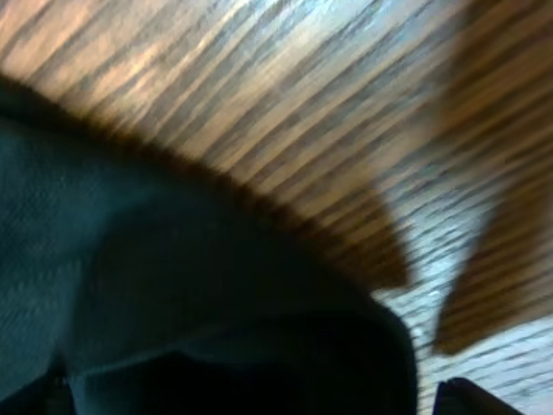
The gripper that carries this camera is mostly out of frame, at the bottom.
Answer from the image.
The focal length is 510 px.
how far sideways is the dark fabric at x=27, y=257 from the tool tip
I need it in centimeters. 4.7 centimetres left
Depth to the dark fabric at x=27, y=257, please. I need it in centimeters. approximately 10.5 centimetres
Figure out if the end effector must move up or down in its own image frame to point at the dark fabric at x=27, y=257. up
